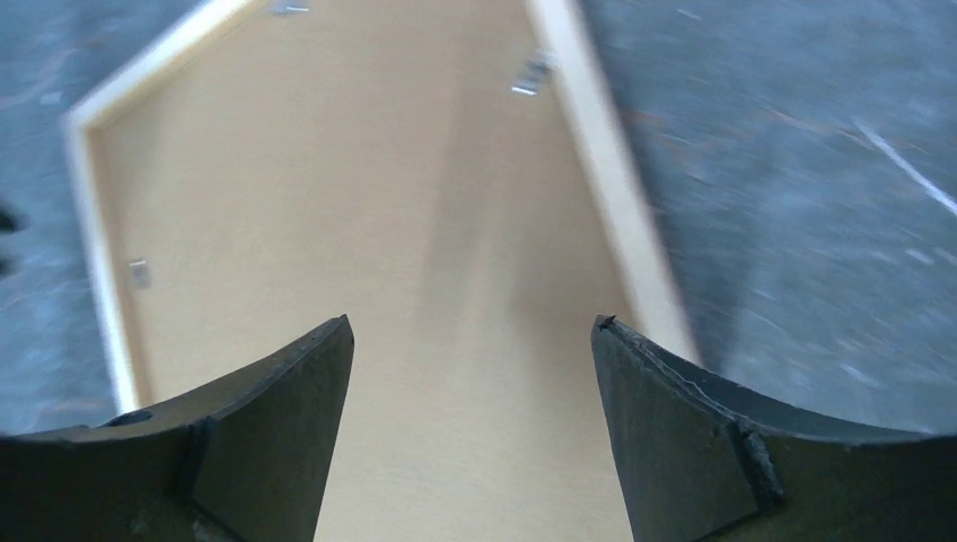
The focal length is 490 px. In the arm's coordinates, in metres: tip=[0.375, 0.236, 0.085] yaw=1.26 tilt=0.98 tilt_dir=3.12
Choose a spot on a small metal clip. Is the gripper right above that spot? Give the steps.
Small metal clip: at (536, 72)
Where the gripper would land: (539, 315)
Gap right in the image: about 0.001 m
Gap up in the image: about 0.109 m
Image right, in the arm's axes = (cos(yaw), sin(yaw)) = (cos(1.26), sin(1.26)) = (0.306, 0.952)
Image up, in the arm's axes = (-sin(yaw), cos(yaw)) = (-0.952, 0.306)
Move = gap right * image right + gap up * image up = 0.001 * (0.306, 0.952) + 0.109 * (-0.952, 0.306) = (-0.103, 0.034) m
New position = tip + move = (0.375, 0.236) + (-0.103, 0.034) = (0.272, 0.270) m
Length of the move = sqrt((-0.103)^2 + 0.034^2) = 0.108 m
Lined up (within 0.02 m)? 0.108 >= 0.02, so no
